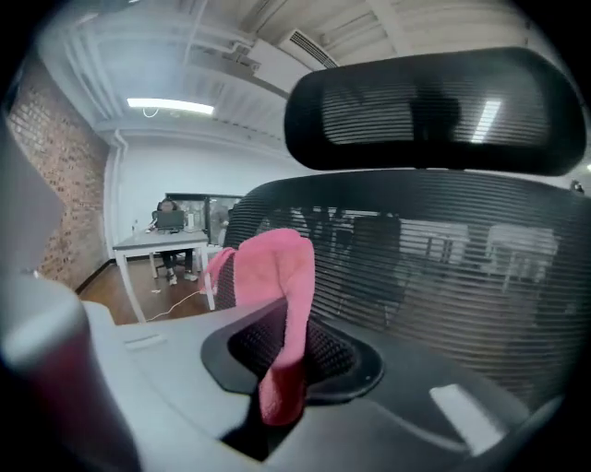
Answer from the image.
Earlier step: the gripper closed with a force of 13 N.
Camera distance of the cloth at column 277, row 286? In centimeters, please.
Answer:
around 11 centimetres
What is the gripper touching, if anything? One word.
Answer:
Cloth
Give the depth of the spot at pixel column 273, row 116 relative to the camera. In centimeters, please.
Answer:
around 223 centimetres
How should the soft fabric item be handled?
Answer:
Pinch a fold and lift gently.
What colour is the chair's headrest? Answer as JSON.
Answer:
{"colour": "black"}
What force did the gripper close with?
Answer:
The gripper closed with a force of 13 N.
